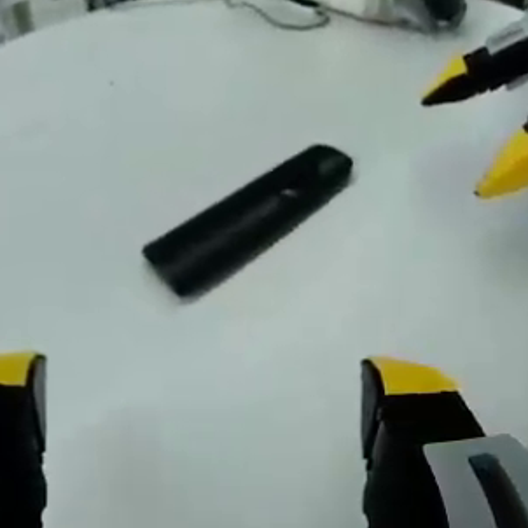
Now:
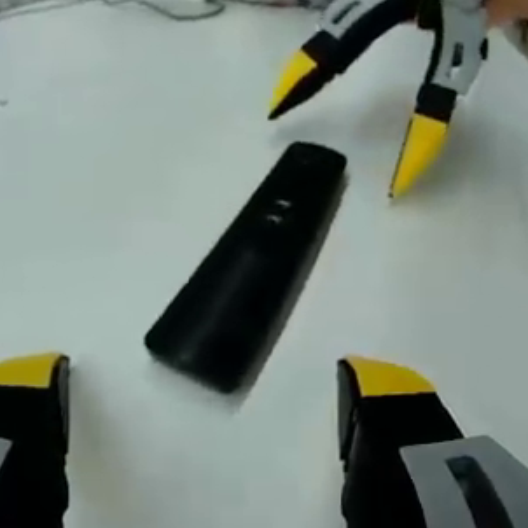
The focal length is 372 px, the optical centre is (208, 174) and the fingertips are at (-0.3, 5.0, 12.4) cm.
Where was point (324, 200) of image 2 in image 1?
[322, 195]
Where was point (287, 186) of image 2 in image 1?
[293, 179]
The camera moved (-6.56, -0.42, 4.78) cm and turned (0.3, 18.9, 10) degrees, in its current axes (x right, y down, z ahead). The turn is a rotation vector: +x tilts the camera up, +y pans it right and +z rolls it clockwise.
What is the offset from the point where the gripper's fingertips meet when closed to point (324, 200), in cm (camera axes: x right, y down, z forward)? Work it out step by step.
Match in image 1: (322, 195)
Lens distortion: small
Without the rotation = (322, 195) rotated by (-0.3, -18.9, -10) degrees = (198, 187)
Parallax in x = 198 - 324 = -126 px
Pixels from centre = 198 - 208 = -10 px
Depth = (focal length * move right - pixels from centre * move ahead) / parallax = (372 * (-6.56) - (-10) * 4.78) / (-126) = (-2440.32 - (-47.8)) / (-126) = -2392.52 / (-126) = 19.0 cm
Right of the camera: about 6.1 cm
Down from the camera: about 1.4 cm
Offset = (right, down, depth) - fingertips = (6.1, 1.4, 19.0) - (-0.3, 5.0, 12.4) = (6.4, -3.6, 6.6) cm
Is that point where the fingertips would close? no
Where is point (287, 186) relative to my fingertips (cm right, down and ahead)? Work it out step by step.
Match in image 1: (293, 179)
Lens distortion: small
Without the rotation = (293, 179) rotated by (-0.3, -18.9, -10) degrees = (169, 177)
Parallax in x = 169 - 287 = -118 px
Pixels from centre = 169 - 208 = -39 px
Depth = (focal length * move right - pixels from centre * move ahead) / parallax = (372 * (-6.56) - (-39) * 4.78) / (-118) = (-2440.32 - (-186.42)) / (-118) = -2253.9 / (-118) = 19.1 cm
Right of the camera = (x - centre x) * depth / focal length = (287 - 208) * 19.1 / 372 = 4.1 cm
Down from the camera = (y - centre y) * depth / focal length = (186 - 174) * 19.1 / 372 = 0.6 cm
Offset = (right, down, depth) - fingertips = (4.1, 0.6, 19.1) - (-0.3, 5.0, 12.4) = (4.4, -4.4, 6.7) cm
Is that point where the fingertips would close? no
